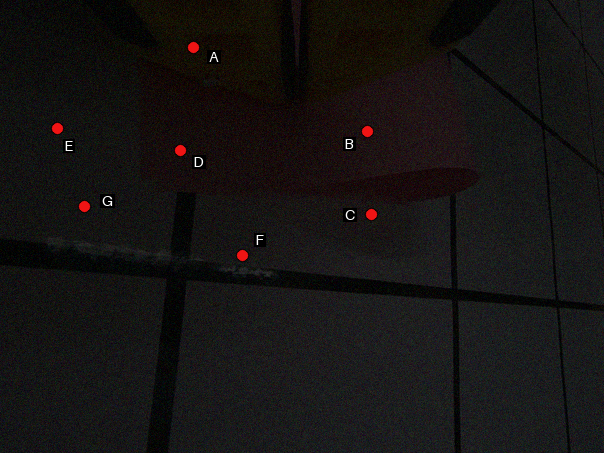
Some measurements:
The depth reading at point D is 2.9 in.
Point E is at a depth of 2.4 in.
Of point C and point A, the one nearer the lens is point A.
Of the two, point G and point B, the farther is point B.
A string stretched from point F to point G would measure 1.2 in.
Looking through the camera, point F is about 3.2 in away.
